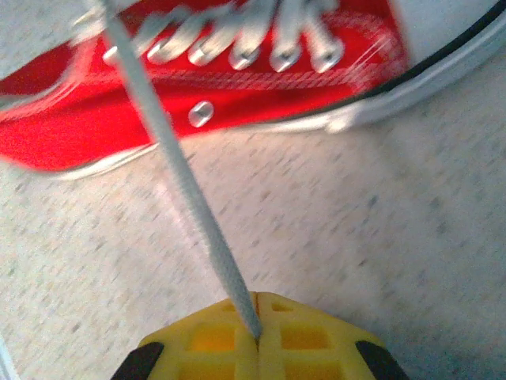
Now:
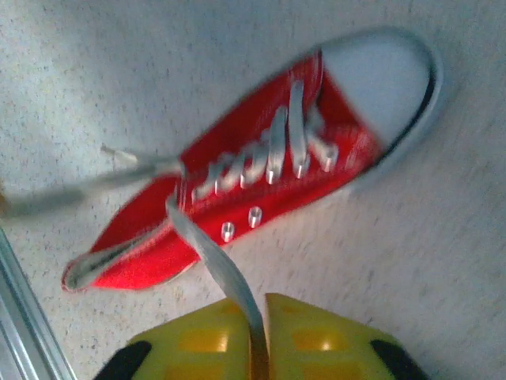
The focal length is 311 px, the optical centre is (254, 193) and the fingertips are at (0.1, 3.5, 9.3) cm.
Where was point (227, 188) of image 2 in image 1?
[167, 56]
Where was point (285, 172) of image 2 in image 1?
[260, 61]
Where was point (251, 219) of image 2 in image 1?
[195, 116]
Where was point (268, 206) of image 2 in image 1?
[223, 104]
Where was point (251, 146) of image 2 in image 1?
[223, 7]
